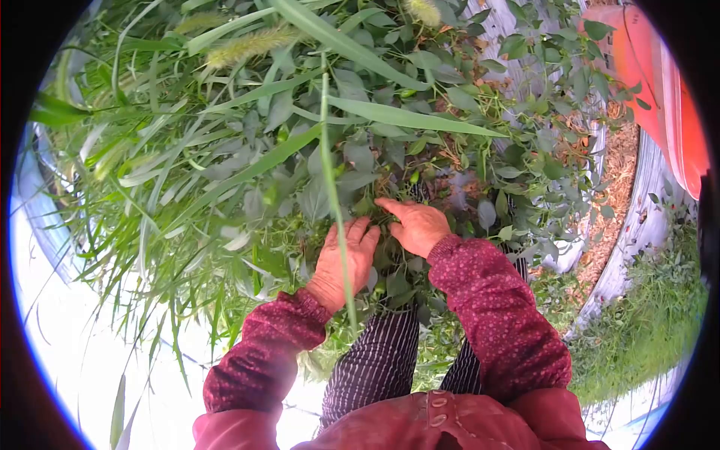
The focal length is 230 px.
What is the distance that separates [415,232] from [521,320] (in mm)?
189

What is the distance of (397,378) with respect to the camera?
0.357 m

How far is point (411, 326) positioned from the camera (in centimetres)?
40.4

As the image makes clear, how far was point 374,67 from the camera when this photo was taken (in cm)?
12.6

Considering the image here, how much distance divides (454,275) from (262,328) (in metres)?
0.265

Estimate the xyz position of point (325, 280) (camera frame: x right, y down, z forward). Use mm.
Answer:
(-51, 72, 306)

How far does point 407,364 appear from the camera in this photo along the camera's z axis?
1.243ft

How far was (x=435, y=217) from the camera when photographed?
0.338m

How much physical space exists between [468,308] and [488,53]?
1.551ft

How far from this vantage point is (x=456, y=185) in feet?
2.003

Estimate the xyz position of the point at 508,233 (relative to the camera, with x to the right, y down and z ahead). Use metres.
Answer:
(0.271, 0.012, 0.373)

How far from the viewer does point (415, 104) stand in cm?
31.7

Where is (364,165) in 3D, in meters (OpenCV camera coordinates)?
(0.001, -0.094, 0.343)

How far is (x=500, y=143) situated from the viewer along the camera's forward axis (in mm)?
383

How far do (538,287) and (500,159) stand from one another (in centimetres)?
73.5

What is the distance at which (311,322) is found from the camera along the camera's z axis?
27.3cm
